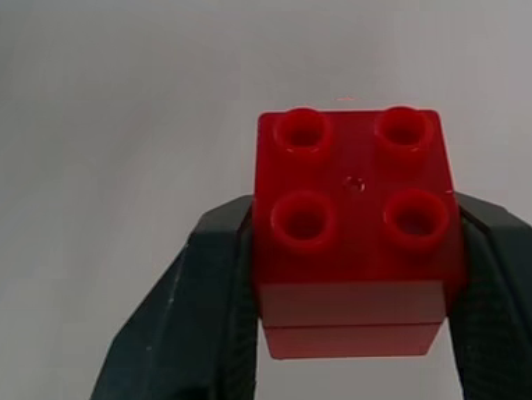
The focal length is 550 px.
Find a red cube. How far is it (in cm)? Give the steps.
Pixel: (360, 265)
Opposite edges: (254, 234), (459, 229)
Size in pixels = sqrt((459 - 254)^2 + (234 - 229)^2) = 205 px
Actual size: about 3.0 cm
Distance from the camera = focal length * actual size / size in pixels = 550 * 3.0 / 205 = 8.0 cm
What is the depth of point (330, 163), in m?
0.086
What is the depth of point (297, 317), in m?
0.086
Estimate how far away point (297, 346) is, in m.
0.096
